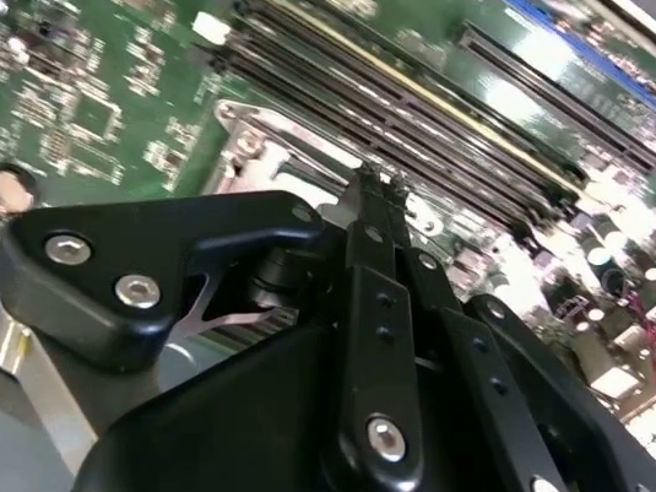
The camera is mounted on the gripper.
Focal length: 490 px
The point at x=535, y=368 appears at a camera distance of 4.0 in.
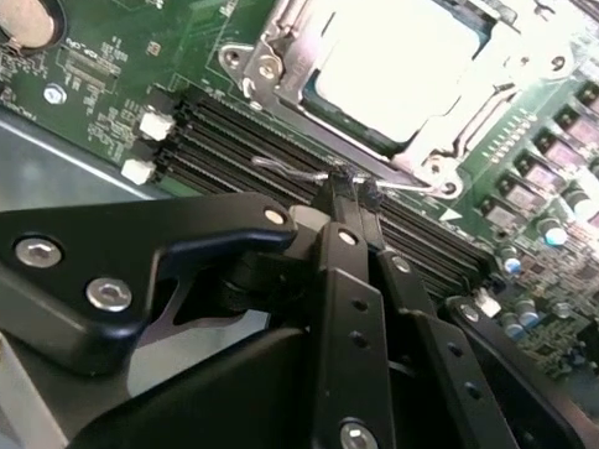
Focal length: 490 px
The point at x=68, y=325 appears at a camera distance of 2.6 in.
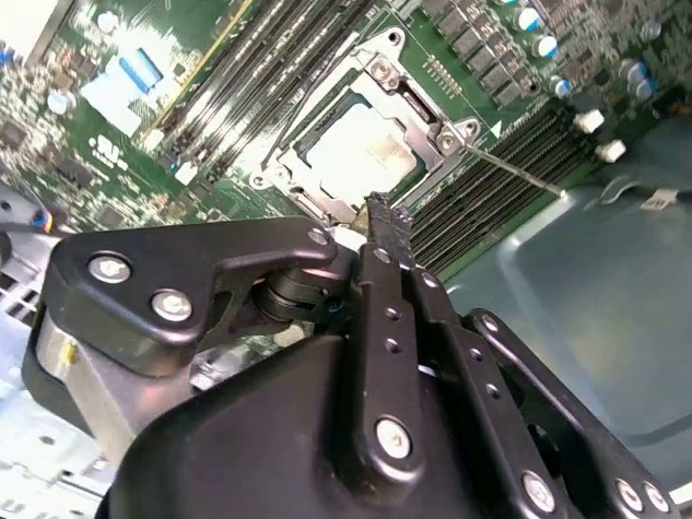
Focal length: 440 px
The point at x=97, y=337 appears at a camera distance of 2.6 in.
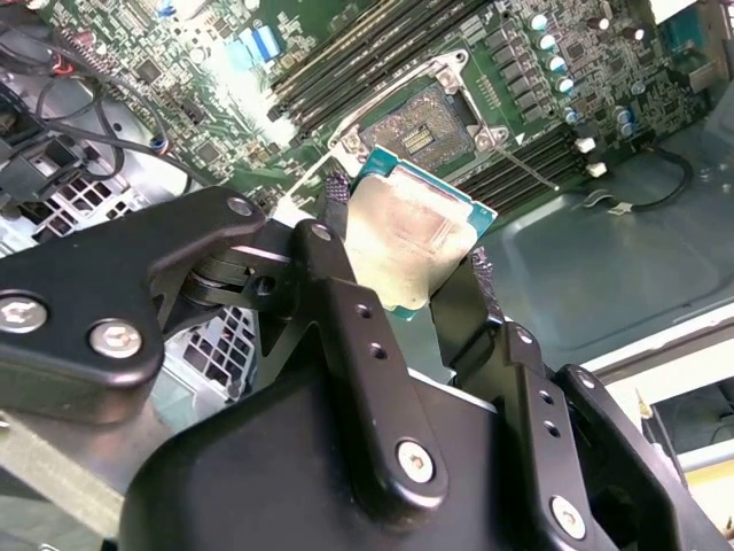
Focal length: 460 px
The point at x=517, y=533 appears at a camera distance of 2.7 in.
